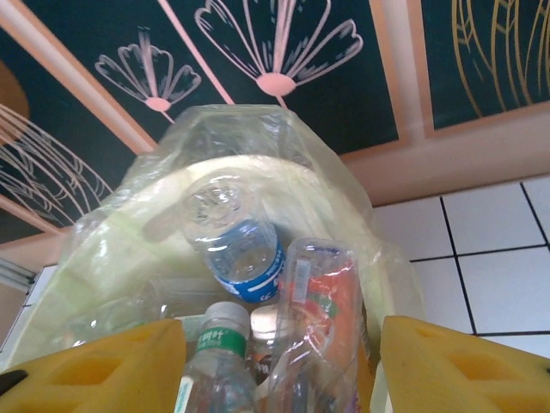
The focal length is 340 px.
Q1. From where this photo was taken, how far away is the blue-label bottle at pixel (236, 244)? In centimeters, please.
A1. approximately 28.0 cm

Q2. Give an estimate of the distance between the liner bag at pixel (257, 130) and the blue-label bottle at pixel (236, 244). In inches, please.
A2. approximately 3.9 in

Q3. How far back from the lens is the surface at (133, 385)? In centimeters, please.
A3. approximately 6.3 cm

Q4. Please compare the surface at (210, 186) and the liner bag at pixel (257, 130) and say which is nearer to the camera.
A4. the liner bag at pixel (257, 130)

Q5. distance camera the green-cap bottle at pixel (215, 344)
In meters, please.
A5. approximately 0.254 m

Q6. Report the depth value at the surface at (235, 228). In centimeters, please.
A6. approximately 28.2 cm

